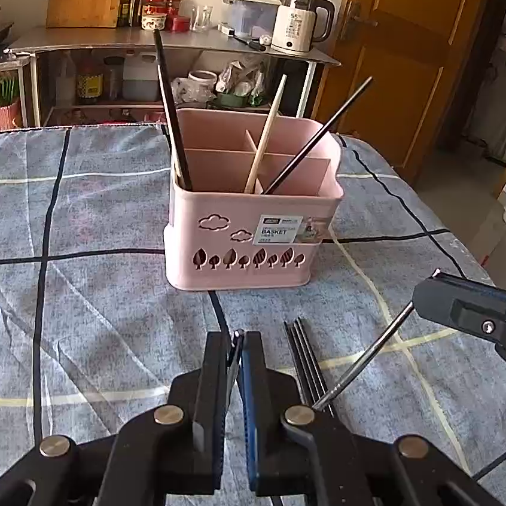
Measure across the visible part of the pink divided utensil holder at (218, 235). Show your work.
Real span ~ 14.4 cm
Edges: (170, 195), (334, 214)
Apparent span = sqrt((334 - 170)**2 + (214 - 195)**2) = 165 px
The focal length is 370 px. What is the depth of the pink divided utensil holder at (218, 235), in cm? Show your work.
Distance from the camera = focal length * real span / apparent span = 370 * 14.4 / 165 = 32.3 cm
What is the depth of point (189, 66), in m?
1.545
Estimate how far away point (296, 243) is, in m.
0.342
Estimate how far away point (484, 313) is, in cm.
11.9
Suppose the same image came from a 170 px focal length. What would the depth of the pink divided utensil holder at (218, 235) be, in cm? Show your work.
Distance from the camera = focal length * real span / apparent span = 170 * 14.4 / 165 = 14.8 cm
